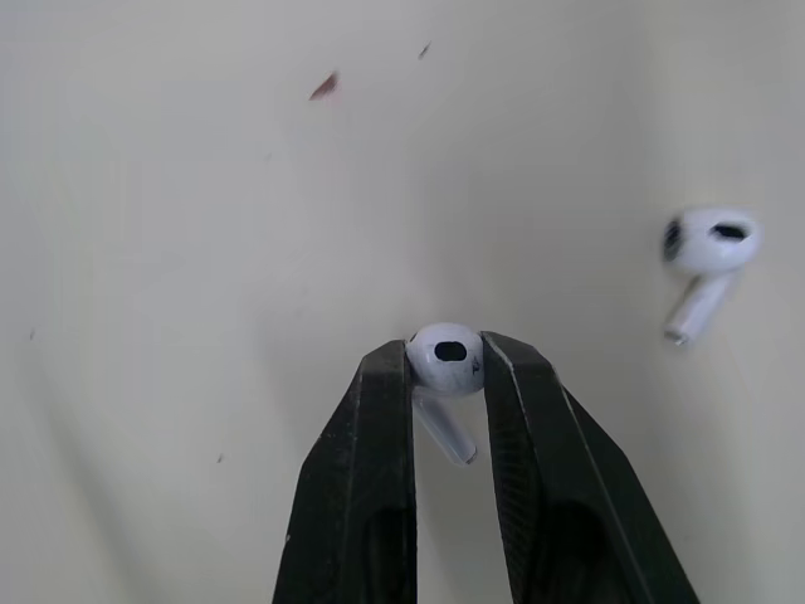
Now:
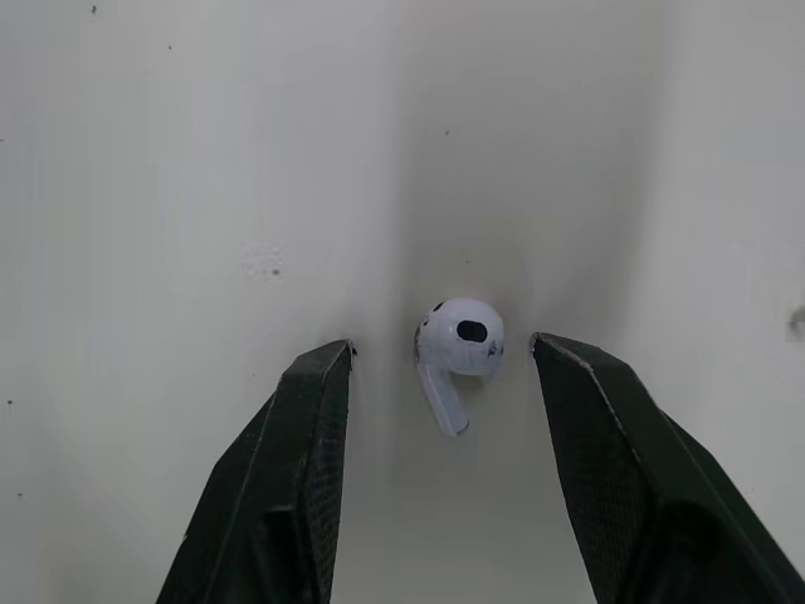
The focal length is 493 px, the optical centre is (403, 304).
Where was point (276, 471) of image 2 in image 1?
on the gripper
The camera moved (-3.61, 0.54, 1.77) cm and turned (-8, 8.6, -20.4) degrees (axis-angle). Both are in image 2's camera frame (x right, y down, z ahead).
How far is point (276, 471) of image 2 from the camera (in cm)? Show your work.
Match in image 1: it moves with the camera, so can't triangulate
Depth ≈ 6.4 cm
